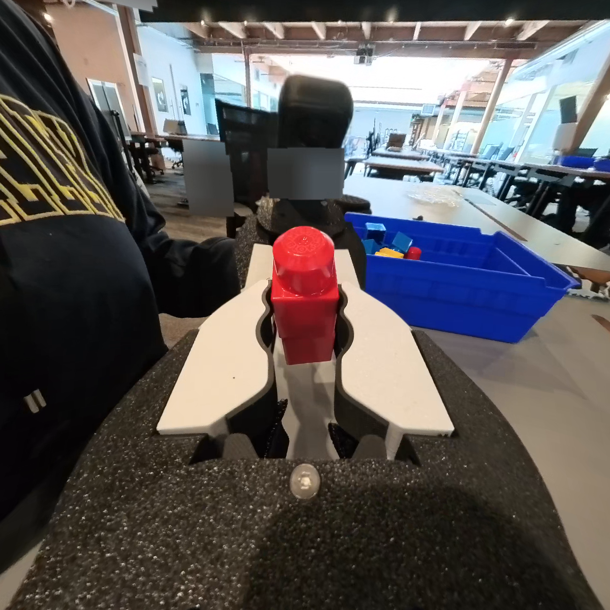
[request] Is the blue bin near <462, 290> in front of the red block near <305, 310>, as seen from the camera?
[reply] no
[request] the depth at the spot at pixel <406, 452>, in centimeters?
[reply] 6.0cm
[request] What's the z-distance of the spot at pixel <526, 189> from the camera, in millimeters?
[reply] 3580mm
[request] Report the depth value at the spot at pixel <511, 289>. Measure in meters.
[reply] 0.306m
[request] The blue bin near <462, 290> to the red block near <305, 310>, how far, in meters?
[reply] 0.284m
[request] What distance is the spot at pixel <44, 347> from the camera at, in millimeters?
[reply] 171mm
